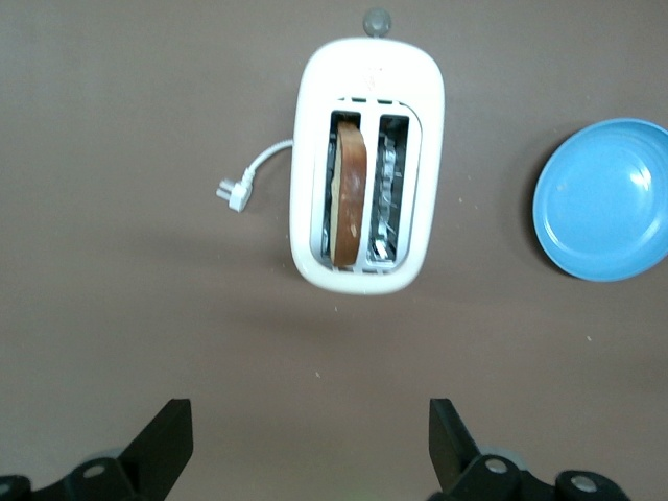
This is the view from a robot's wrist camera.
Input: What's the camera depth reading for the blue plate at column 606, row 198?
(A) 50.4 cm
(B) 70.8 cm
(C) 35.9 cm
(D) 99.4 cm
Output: (A)
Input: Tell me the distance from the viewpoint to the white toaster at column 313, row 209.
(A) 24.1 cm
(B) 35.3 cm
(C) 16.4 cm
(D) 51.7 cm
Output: (B)
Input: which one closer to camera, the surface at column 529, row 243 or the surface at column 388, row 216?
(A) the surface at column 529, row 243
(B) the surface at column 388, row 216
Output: (B)
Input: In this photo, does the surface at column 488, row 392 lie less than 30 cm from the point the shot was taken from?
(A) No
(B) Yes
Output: (A)
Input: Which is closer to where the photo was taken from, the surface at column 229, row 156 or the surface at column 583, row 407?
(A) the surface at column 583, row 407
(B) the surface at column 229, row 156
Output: (B)
